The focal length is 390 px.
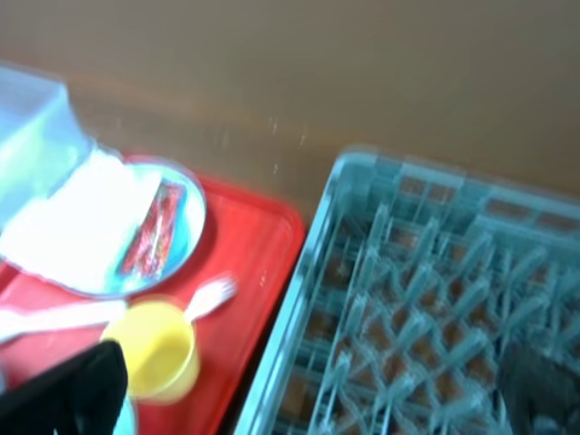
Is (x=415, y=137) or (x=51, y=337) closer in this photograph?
(x=51, y=337)

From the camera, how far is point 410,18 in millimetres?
423

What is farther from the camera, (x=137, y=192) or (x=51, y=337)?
(x=137, y=192)

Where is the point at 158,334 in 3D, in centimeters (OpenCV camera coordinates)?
(-12.1, 10.8, 37.1)

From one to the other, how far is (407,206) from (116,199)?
34.9 centimetres

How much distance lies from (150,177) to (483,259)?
1.382ft

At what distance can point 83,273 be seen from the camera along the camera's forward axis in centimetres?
42.8

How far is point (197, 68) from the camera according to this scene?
0.590 metres

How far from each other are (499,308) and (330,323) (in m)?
0.185

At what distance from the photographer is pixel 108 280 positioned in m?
0.436

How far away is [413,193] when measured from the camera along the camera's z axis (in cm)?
43.5

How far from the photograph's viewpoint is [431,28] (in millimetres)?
422

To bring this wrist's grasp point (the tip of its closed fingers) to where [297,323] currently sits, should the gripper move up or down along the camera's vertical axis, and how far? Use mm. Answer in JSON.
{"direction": "down", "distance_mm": 63}

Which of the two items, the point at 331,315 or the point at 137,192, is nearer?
the point at 331,315

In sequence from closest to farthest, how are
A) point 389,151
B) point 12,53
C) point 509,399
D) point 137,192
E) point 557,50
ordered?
point 509,399 → point 557,50 → point 137,192 → point 389,151 → point 12,53

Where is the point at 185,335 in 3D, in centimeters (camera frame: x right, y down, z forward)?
(-9.3, 10.5, 35.6)

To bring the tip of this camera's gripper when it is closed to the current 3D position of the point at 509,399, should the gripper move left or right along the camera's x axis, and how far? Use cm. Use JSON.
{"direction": "right", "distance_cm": 4.5}

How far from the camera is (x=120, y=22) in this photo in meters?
0.574

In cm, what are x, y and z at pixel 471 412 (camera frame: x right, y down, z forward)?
(16.9, 18.1, 35.2)

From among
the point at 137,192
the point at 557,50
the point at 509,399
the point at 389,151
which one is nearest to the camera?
the point at 509,399

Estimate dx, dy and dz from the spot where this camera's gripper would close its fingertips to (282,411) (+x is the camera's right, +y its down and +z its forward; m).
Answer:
(-0.012, 0.148, 0.274)

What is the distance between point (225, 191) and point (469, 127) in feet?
1.087

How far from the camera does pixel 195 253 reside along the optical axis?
471 millimetres

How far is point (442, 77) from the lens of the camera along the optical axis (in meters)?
0.462

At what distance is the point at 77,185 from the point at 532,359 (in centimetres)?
52.1

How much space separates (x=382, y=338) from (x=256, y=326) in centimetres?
13.1

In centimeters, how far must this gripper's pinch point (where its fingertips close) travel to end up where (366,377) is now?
31.3
